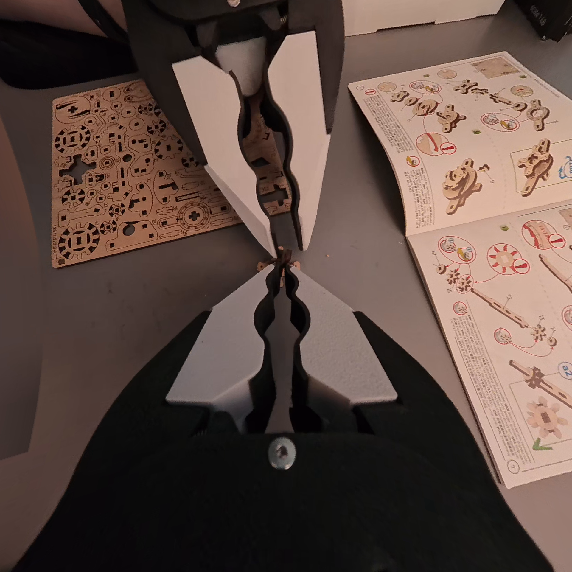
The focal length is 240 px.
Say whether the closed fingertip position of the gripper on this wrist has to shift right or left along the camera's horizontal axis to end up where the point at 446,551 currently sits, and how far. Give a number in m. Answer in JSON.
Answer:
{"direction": "right", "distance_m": 0.027}

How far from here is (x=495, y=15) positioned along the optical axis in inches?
8.68

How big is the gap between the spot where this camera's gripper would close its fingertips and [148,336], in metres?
0.10

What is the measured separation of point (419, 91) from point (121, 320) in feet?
0.94

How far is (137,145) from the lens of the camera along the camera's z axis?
0.20 m

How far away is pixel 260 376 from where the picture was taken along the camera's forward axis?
0.07m

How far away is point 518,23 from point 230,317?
1.183ft

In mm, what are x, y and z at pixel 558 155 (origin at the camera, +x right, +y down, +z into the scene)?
(186, -89, 163)

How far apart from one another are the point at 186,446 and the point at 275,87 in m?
0.14

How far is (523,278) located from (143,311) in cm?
25.5

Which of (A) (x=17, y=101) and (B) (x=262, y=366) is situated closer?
(B) (x=262, y=366)

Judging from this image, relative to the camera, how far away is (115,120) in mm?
207

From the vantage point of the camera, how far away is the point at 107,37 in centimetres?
21.3

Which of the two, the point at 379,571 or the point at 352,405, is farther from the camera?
the point at 352,405

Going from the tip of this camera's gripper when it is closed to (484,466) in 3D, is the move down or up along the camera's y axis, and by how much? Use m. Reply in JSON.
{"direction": "down", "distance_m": 0.052}

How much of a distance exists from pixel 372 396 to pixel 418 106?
224 millimetres

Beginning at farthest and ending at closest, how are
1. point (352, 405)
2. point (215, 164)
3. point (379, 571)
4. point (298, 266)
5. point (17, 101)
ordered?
point (17, 101) → point (298, 266) → point (215, 164) → point (352, 405) → point (379, 571)

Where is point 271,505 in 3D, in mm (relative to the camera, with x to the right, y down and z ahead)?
(-3, 39, 43)

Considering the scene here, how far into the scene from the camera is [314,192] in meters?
0.14

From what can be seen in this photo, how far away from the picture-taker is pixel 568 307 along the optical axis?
0.500ft

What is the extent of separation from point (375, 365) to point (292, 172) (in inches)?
4.10

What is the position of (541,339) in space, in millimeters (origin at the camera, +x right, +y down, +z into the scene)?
(158, 33, 149)

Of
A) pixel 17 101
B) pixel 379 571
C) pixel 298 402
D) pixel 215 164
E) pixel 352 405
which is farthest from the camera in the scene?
pixel 17 101

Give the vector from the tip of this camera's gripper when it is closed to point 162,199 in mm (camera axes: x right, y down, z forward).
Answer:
(-93, -54, 32)

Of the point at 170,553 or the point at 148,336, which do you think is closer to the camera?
the point at 170,553

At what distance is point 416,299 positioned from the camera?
0.16m

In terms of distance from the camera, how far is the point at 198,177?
0.619ft
